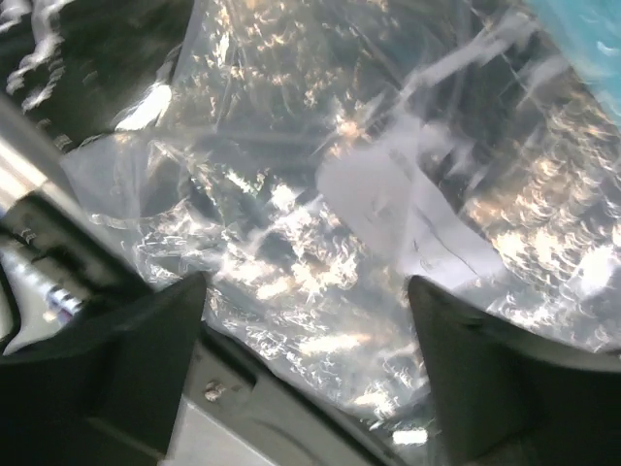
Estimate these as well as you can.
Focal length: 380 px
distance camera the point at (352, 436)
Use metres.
0.306
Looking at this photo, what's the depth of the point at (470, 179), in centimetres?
13.6
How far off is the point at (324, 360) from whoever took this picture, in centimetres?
24.3
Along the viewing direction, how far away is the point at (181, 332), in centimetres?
12.5
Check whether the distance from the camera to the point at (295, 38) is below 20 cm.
yep
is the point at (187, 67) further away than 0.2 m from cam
nope
